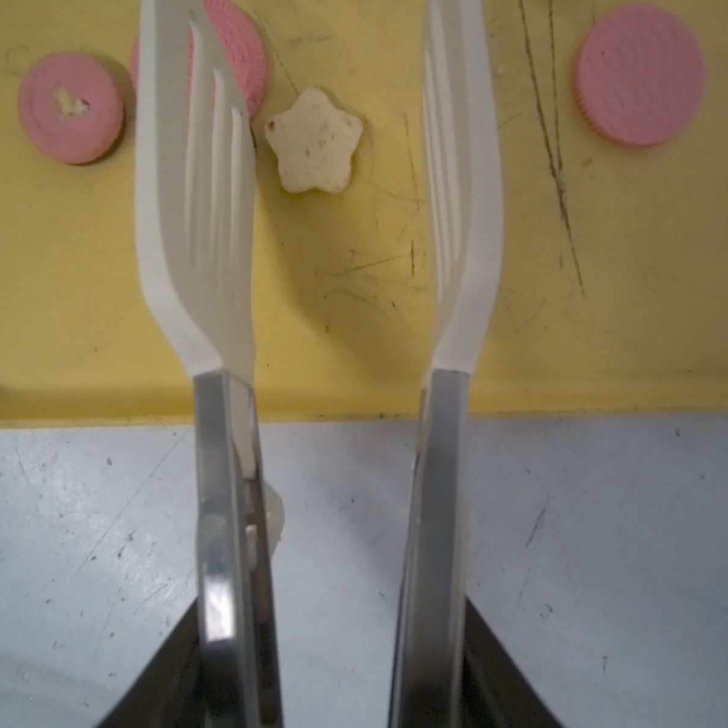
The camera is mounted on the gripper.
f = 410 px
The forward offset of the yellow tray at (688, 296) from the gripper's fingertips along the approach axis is 7 cm.
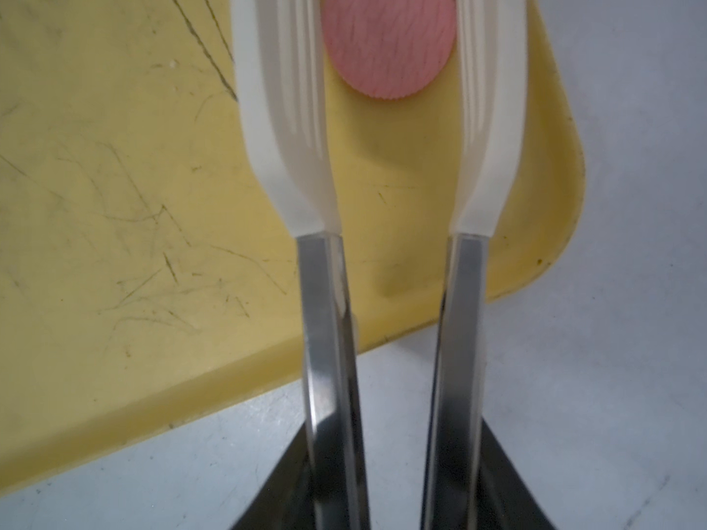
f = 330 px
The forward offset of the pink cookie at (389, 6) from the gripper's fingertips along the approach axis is 5 cm.
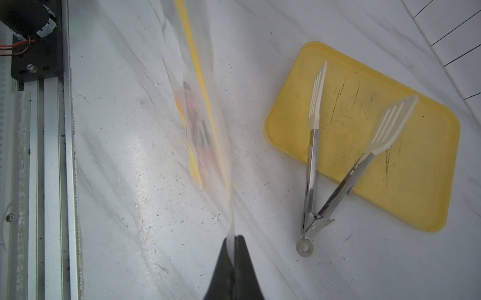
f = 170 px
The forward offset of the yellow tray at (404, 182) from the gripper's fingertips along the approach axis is 17 cm.
